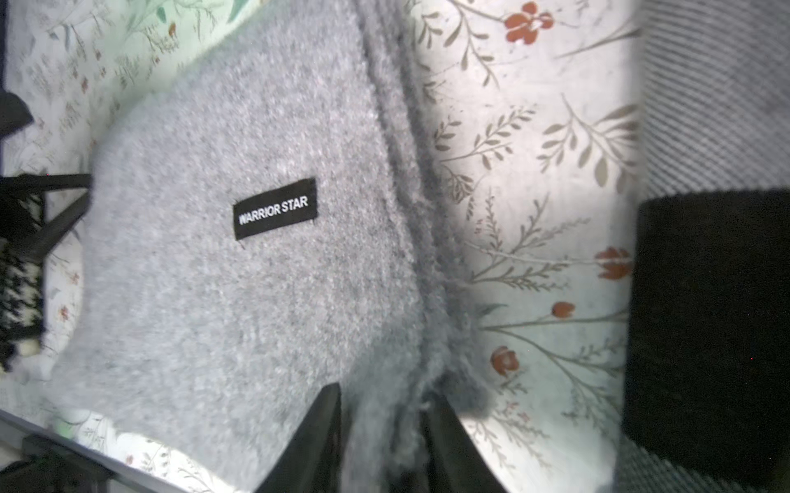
[request] Is the small black label positioned less than 70 millimeters from the arm's fingertips? (Y/N)
[reply] N.
